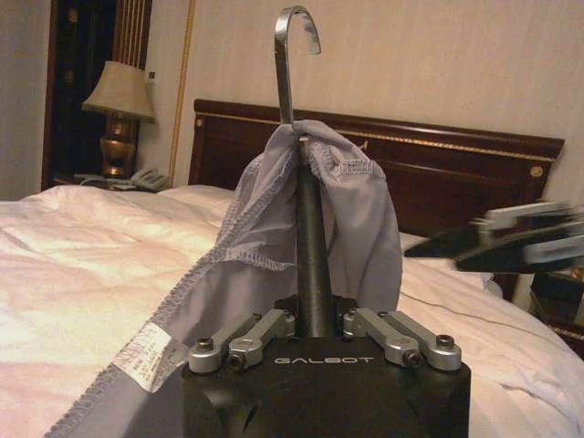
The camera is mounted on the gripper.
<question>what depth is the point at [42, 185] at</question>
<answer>Seen from the camera, the point at [42, 185] lies at a depth of 3.24 metres.</answer>
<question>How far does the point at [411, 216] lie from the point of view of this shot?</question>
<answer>The picture puts the point at [411, 216] at a depth of 1.77 metres.</answer>
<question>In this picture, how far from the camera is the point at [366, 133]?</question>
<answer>The point at [366, 133] is at a depth of 1.83 metres.</answer>
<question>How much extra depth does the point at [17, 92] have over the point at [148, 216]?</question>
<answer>The range offset of the point at [17, 92] beyond the point at [148, 216] is 1.75 metres.</answer>
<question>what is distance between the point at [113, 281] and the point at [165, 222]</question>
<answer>Straight-line distance, the point at [113, 281] to the point at [165, 222]: 0.41 metres.</answer>
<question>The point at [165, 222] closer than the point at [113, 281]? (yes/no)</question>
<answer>No.</answer>
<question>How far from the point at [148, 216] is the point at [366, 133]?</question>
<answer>The segment joining the point at [366, 133] and the point at [148, 216] has a length of 1.14 metres.</answer>
